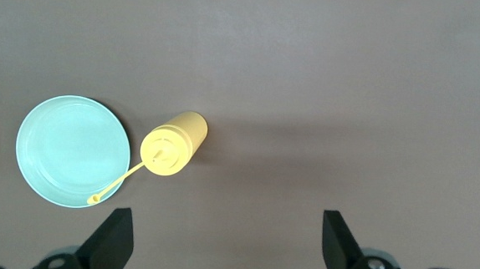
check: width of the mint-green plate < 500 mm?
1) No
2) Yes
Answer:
2) Yes
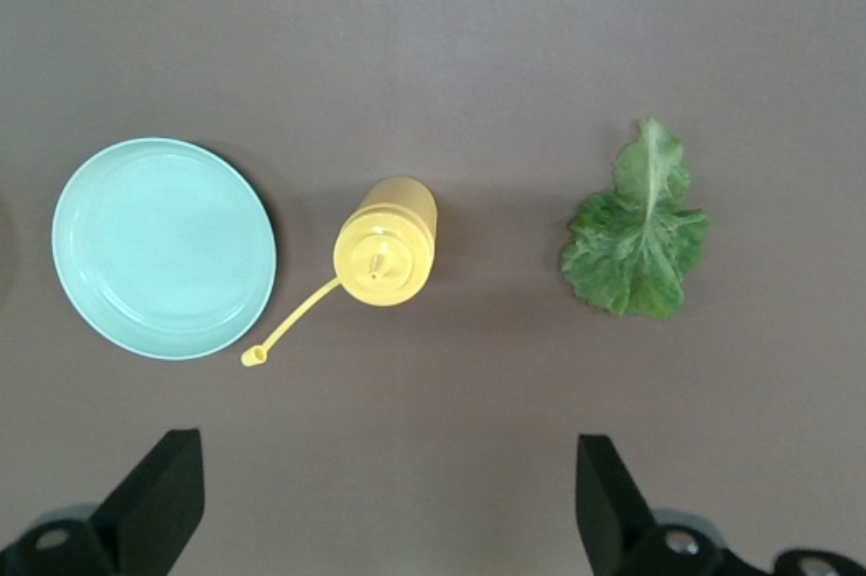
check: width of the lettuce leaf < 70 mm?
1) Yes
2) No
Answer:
2) No
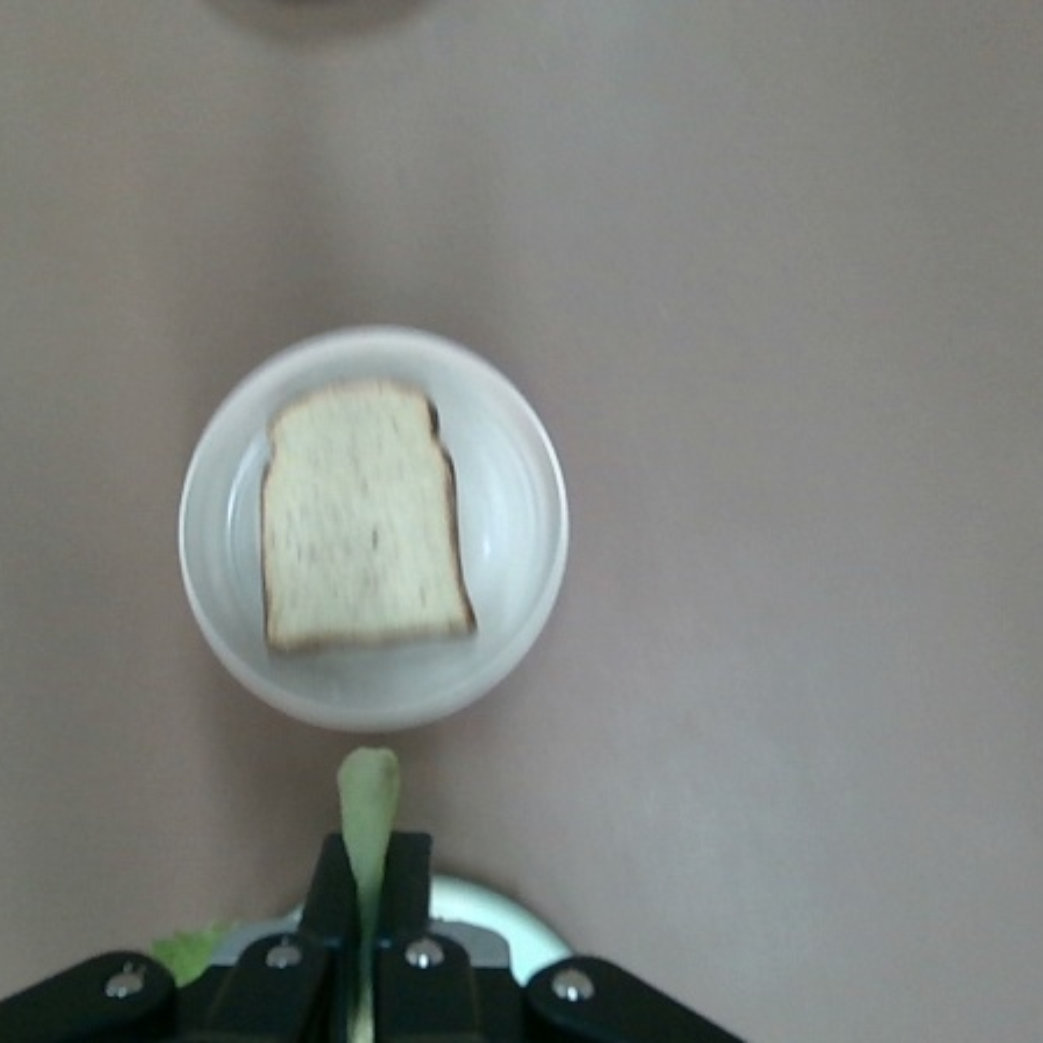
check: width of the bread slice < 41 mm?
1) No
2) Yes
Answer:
1) No
